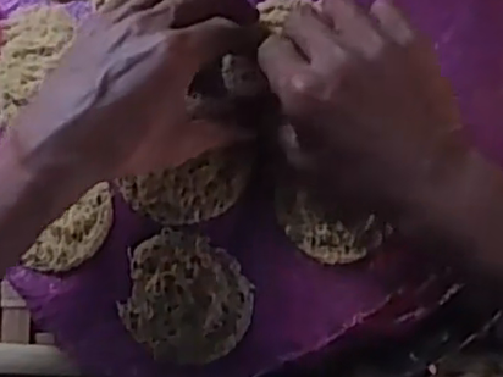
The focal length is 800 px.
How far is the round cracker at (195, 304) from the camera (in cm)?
47.6
